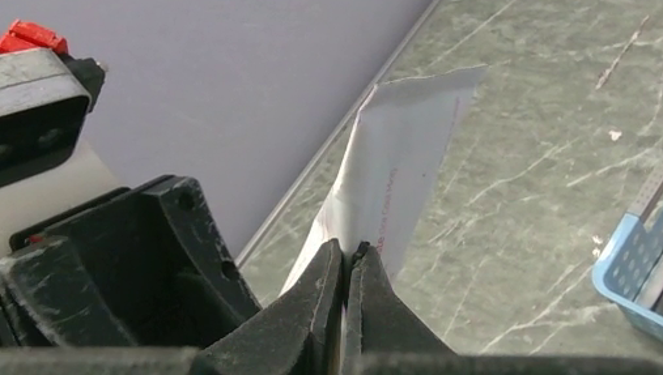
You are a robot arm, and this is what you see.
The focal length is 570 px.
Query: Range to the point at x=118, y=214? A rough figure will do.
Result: 0.22 m
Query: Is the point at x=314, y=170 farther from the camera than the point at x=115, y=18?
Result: Yes
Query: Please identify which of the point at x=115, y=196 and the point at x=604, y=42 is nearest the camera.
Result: The point at x=115, y=196
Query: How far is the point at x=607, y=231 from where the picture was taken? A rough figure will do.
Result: 0.49 m
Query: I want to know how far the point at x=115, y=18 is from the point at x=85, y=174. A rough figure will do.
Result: 0.44 m
